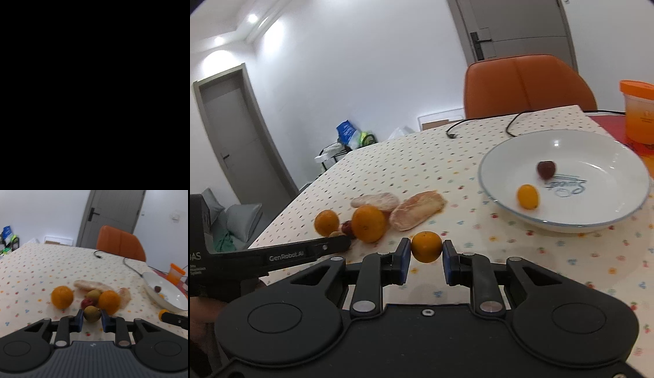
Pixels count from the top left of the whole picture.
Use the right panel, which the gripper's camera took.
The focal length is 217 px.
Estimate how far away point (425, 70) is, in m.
1.553
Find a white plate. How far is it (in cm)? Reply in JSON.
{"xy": [596, 209], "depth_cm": 17.4}
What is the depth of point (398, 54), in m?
1.506
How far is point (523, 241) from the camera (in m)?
0.186
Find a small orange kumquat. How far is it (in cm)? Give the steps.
Position in the image: (426, 246)
Endpoints: (426, 231), (426, 263)
Apparent span = 263 - 231 = 32 px
Actual span ≈ 2.0 cm
Distance from the camera = focal length × actual span / apparent span = 217 × 2.0 / 32 = 13.6 cm
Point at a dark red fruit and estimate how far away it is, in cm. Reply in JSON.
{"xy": [545, 170], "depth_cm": 23.6}
